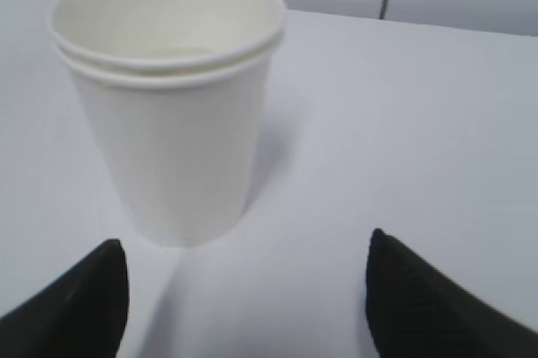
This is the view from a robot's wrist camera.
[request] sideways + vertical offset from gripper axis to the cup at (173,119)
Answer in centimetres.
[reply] Left by 2.1cm, up by 3.4cm.
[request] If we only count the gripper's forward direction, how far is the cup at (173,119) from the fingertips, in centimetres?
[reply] 2.7cm.
